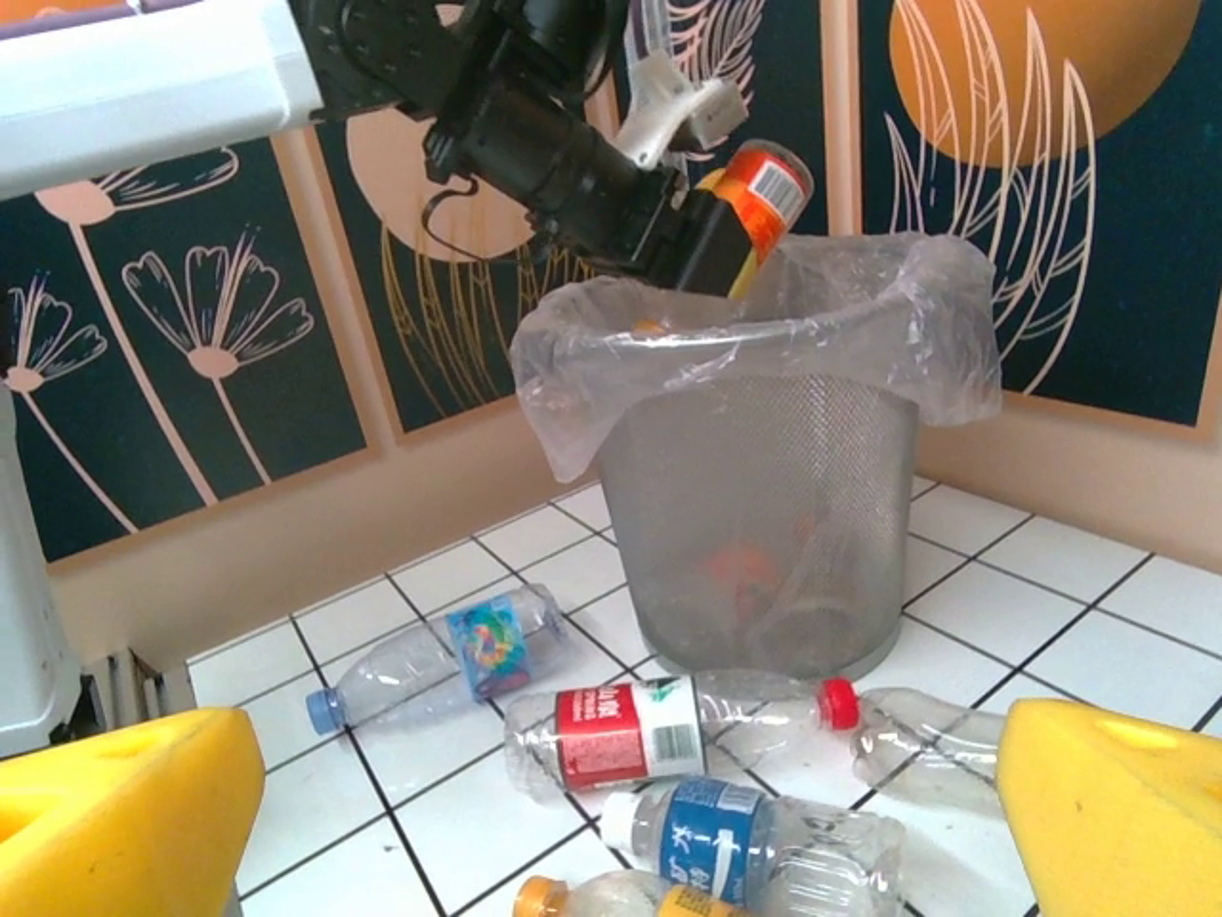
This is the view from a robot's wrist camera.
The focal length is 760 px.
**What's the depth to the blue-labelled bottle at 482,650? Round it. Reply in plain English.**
The blue-labelled bottle at 482,650 is at a depth of 22 in.

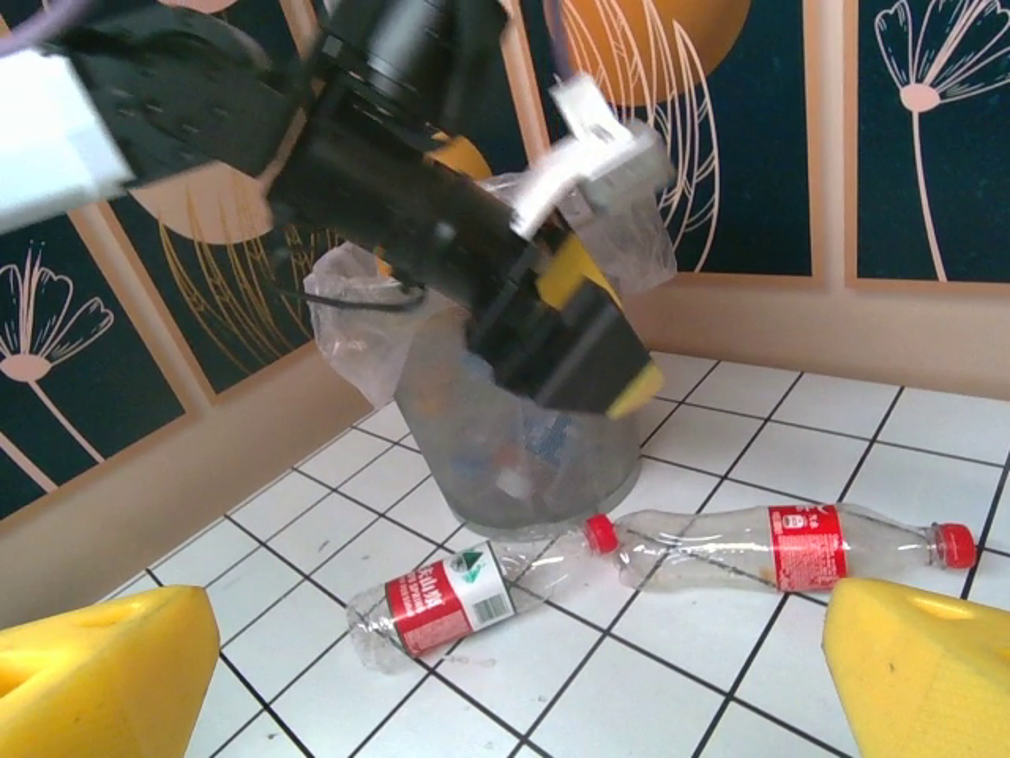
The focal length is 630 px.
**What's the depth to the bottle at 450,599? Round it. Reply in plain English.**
The bottle at 450,599 is at a depth of 19 in.

